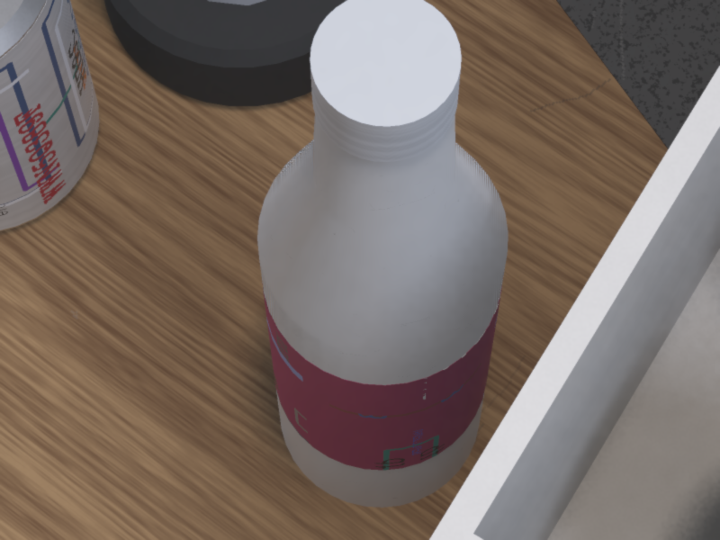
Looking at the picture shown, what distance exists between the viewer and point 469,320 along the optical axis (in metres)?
0.499

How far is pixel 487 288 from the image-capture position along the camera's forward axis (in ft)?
1.637

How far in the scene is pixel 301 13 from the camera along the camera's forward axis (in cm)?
64.6

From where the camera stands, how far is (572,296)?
649 millimetres

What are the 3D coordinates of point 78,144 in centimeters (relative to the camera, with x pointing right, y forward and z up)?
(-8.5, 64.3, 3.8)

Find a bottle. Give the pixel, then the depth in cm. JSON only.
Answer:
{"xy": [382, 263], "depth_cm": 47.2}

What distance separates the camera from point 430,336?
1.624 ft

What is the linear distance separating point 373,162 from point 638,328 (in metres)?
0.108

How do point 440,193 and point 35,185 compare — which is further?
point 35,185

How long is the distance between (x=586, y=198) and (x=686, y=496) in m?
0.100

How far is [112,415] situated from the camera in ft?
2.086

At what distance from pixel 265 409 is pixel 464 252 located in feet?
0.551

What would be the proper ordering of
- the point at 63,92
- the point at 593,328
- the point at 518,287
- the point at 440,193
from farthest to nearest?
the point at 518,287 → the point at 63,92 → the point at 440,193 → the point at 593,328

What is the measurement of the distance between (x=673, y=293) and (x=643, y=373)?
2.65 inches

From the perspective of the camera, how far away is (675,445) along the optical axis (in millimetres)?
628

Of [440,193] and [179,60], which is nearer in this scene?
[440,193]

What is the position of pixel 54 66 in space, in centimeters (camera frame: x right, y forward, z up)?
(-8.6, 59.4, 5.7)

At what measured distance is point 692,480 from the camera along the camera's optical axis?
624mm
